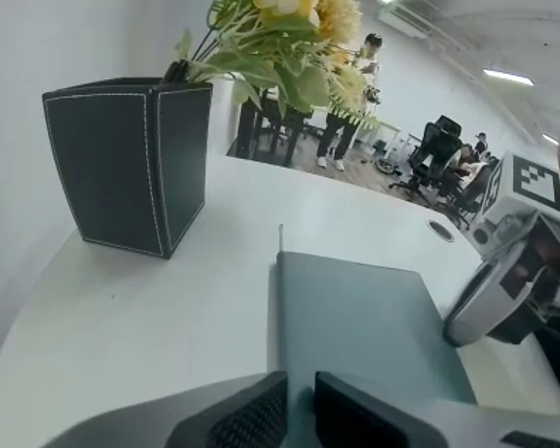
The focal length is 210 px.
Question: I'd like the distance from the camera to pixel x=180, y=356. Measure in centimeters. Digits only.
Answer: 10.6

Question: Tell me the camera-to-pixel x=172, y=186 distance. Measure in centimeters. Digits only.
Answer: 14.6

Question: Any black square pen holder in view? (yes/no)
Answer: yes

